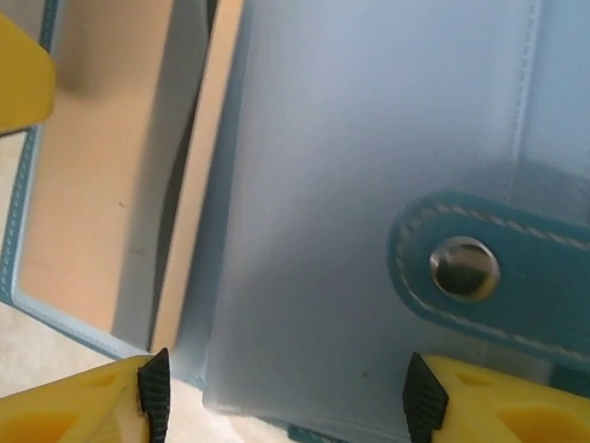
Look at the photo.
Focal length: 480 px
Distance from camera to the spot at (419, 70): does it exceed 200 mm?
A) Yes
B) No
B)
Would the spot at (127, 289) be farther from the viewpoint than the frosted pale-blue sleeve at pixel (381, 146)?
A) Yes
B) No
A)
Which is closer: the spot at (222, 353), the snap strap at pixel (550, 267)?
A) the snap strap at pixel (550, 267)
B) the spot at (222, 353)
A)
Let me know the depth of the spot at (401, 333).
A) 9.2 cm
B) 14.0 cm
A)
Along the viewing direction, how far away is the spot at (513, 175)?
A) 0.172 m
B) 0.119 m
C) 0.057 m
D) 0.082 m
D)
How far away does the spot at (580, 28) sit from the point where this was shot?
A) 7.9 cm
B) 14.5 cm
A)
